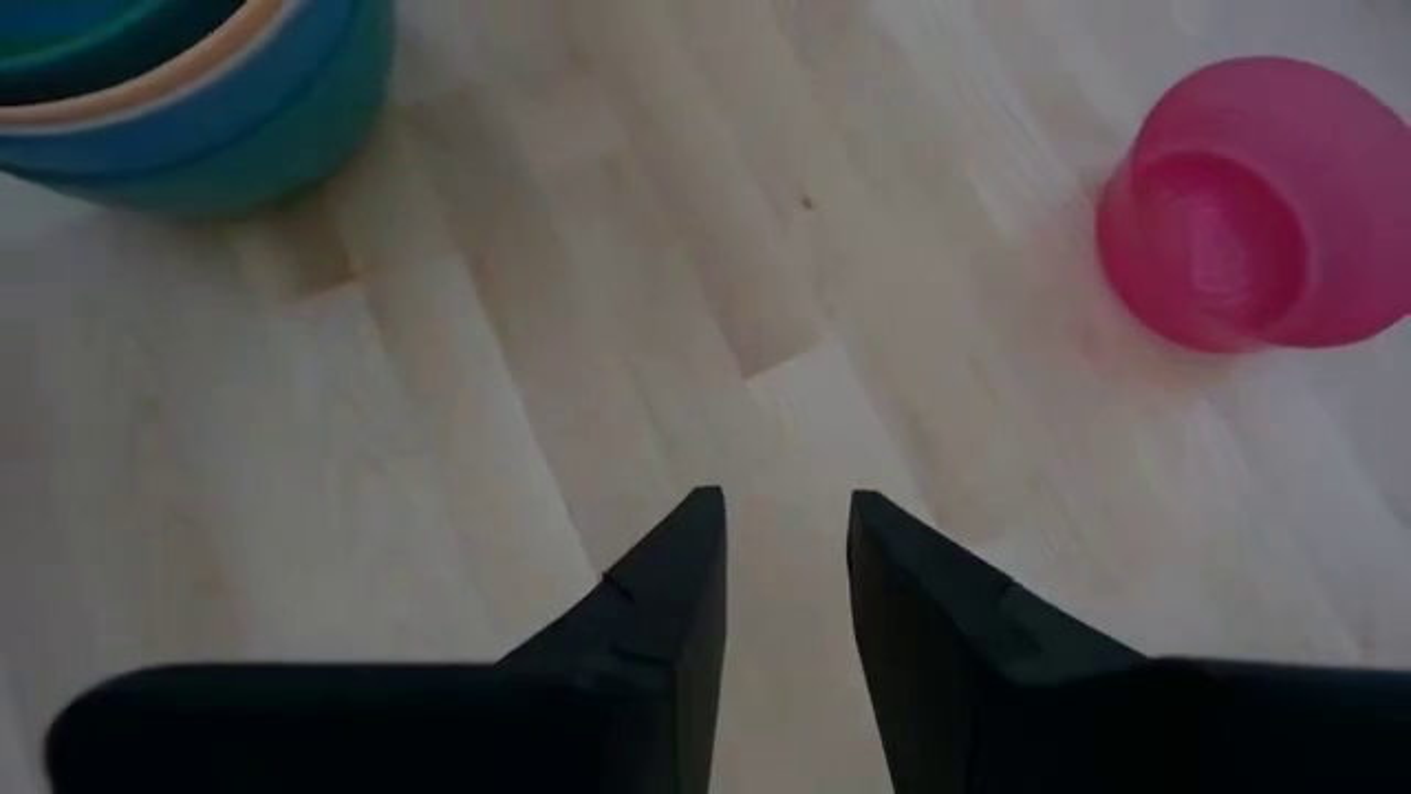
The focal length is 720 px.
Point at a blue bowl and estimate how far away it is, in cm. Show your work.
Pixel: (139, 142)
Edge pixels: (37, 171), (342, 38)
Apparent size = sqrt((342 - 37)^2 + (171 - 38)^2) = 333 px
Real size ≈ 10.2 cm
Distance = focal length * real size / apparent size = 720 * 10.2 / 333 = 22.1 cm
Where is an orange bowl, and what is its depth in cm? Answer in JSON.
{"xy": [188, 67], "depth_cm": 21.0}
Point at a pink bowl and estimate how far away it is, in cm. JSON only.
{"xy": [1257, 197], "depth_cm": 31.1}
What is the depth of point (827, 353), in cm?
30.0
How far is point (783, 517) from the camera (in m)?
0.286
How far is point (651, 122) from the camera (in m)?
0.321
